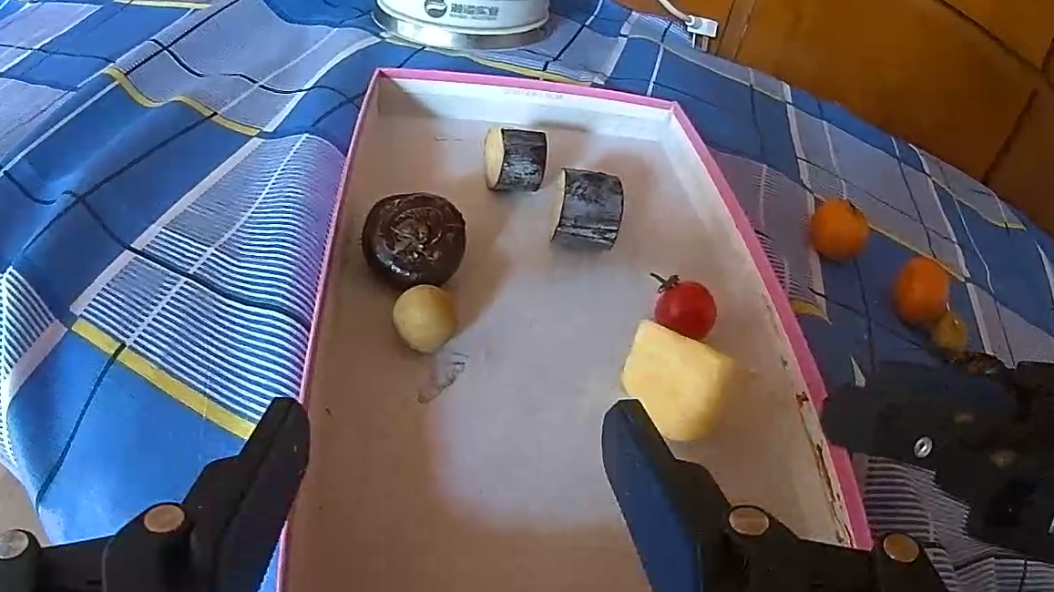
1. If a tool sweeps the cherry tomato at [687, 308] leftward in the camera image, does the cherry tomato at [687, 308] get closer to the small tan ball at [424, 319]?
yes
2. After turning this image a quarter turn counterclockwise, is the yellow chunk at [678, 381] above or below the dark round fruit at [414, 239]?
above
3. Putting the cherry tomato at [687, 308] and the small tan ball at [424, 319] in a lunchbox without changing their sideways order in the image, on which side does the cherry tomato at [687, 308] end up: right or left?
right
